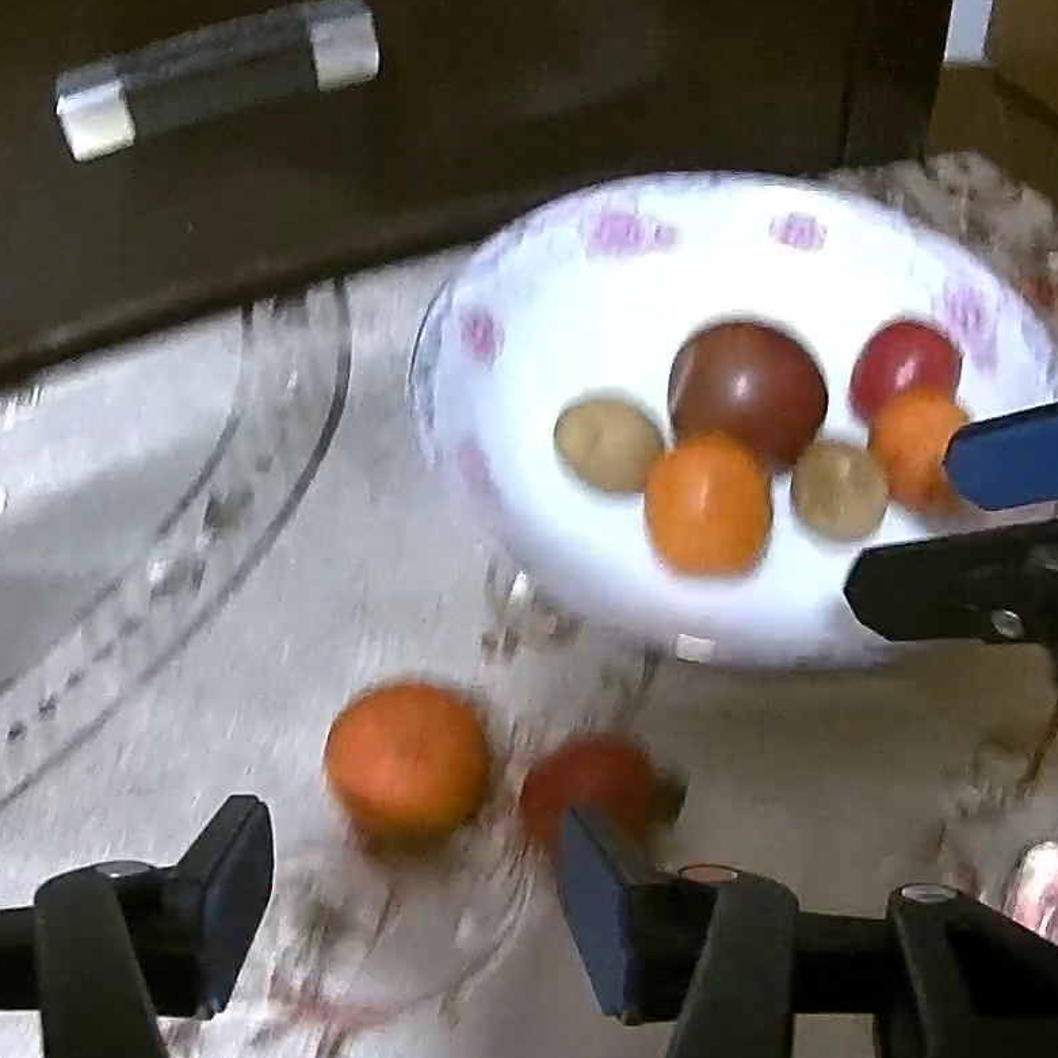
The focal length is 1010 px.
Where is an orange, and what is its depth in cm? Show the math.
Position in the image: (711, 512)
Opposite edges: (708, 434), (708, 575)
Apparent size = 575 - 434 = 141 px
True size ~ 3.3 cm
Depth = focal length * true size / apparent size = 1010 * 3.3 / 141 = 23.6 cm
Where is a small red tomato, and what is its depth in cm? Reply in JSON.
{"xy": [906, 354], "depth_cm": 24.4}
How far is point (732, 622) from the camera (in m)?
0.228
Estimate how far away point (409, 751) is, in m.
0.204
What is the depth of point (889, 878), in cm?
19.7
